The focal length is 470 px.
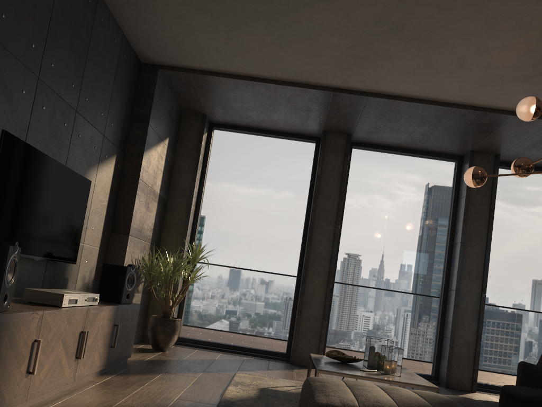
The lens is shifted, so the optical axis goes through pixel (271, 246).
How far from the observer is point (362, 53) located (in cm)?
417

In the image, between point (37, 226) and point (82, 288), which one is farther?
point (82, 288)

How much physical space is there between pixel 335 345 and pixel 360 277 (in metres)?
0.95

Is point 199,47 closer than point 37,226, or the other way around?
point 37,226

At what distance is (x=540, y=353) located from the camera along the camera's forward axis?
6.02m

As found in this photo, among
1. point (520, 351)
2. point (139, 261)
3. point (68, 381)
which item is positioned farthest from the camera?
point (520, 351)

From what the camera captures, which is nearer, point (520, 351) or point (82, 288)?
point (82, 288)

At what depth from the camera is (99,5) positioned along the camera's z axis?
3.86 meters

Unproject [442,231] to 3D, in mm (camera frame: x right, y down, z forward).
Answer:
(2272, -193, 6203)

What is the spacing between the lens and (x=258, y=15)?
3.83 metres

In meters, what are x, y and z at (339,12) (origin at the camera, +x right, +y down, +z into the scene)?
(0.53, -1.82, 3.63)

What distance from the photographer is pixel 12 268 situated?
2.38 m

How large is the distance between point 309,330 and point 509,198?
10.5 feet

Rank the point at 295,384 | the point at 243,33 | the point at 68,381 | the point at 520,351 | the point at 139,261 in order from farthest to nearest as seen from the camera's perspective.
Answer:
1. the point at 520,351
2. the point at 139,261
3. the point at 295,384
4. the point at 243,33
5. the point at 68,381

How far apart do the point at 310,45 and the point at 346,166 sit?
2.10m

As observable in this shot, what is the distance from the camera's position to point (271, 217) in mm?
6277

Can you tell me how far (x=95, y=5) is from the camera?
150 inches

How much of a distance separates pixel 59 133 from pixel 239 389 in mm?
2443

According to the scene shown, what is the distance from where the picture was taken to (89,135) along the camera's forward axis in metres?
4.02

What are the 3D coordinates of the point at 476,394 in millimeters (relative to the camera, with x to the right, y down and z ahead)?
(2438, 1758, 5555)

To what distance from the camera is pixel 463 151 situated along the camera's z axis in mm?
6097

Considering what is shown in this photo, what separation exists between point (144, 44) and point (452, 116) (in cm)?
330

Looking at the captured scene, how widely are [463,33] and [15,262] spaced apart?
355cm
